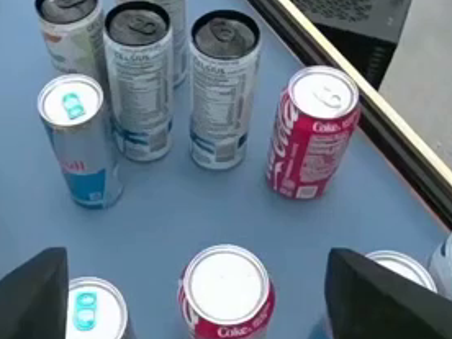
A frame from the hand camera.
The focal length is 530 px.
<question>Pushing the red can near <318, 112> from its right side in the image, would it travel toward the edge or the middle of the photo?</question>
<answer>The middle.</answer>
<question>Going by the picture, should the red can near <318, 112> be shifted left or right to make it more off-centre?</question>
<answer>Right.</answer>
